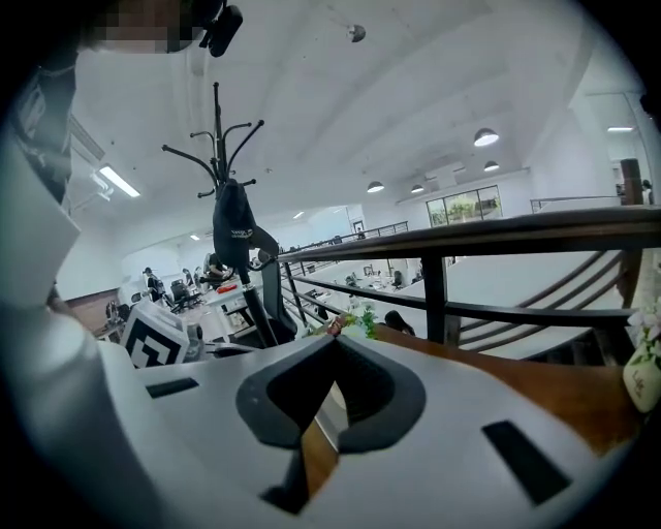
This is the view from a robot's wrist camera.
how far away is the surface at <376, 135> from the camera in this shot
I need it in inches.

127.7 in.

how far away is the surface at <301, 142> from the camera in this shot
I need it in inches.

121.8 in.

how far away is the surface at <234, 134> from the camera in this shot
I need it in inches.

87.5 in.

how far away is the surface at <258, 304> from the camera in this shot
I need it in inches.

20.1 in.

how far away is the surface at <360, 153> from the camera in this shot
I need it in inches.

153.8 in.

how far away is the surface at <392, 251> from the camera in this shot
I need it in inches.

18.5 in.

